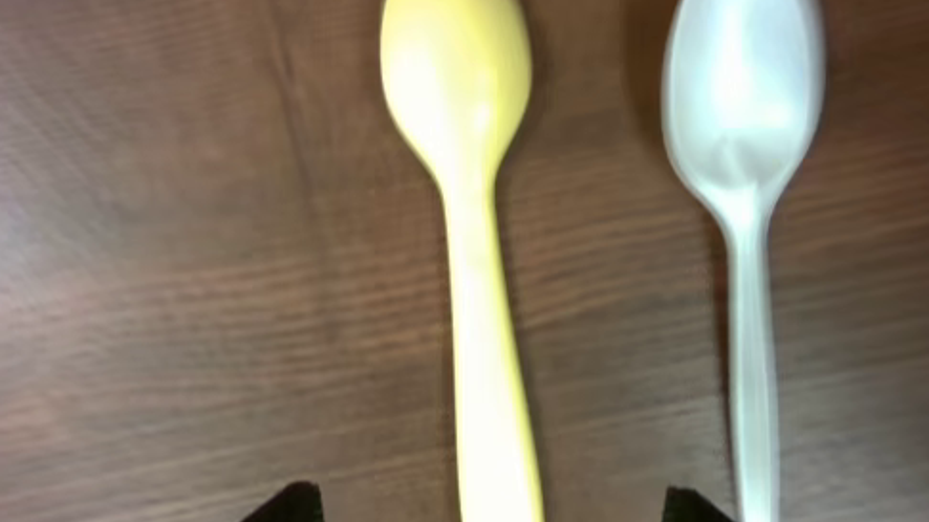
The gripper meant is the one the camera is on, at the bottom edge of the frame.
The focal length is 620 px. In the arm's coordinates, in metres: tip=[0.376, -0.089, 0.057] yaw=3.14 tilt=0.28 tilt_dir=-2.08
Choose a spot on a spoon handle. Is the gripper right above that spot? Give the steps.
Spoon handle: at (494, 442)
Spot straight below the gripper: (457, 377)
Error right in the picture ≈ 0.009 m
Error up in the picture ≈ -0.018 m
Picture right, in the arm's axes = (cos(yaw), sin(yaw)) = (cos(3.14), sin(3.14)) = (-1.000, 0.002)
Picture up, in the arm's axes = (-sin(yaw), cos(yaw)) = (-0.002, -1.000)
Move = error right × picture right + error up × picture up = 0.009 × (-1.000, 0.002) + (-0.018) × (-0.002, -1.000) = (-0.009, 0.018) m
New position = tip + move = (0.376, -0.089) + (-0.009, 0.018) = (0.367, -0.071) m
Distance to move = √((-0.009)² + 0.018²) = 0.02012 m
Lined up (within 0.02 m)? 0.02012 ≥ 0.02, so no
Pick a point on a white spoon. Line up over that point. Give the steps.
White spoon: at (746, 46)
Spot straight below the gripper: (457, 377)
Error right in the picture ≈ 0.065 m
Error up in the picture ≈ 0.079 m
Picture right, in the arm's axes = (cos(yaw), sin(yaw)) = (cos(3.14), sin(3.14)) = (-1.000, 0.002)
Picture up, in the arm's axes = (-sin(yaw), cos(yaw)) = (-0.002, -1.000)
Move = error right × picture right + error up × picture up = 0.065 × (-1.000, 0.002) + 0.079 × (-0.002, -1.000) = (-0.065, -0.079) m
New position = tip + move = (0.376, -0.089) + (-0.065, -0.079) = (0.311, -0.168) m
Distance to move = √((-0.065)² + (-0.079)²) = 0.102 m
Already lined up (within 0.02 m)? 0.102 ≥ 0.02, so no
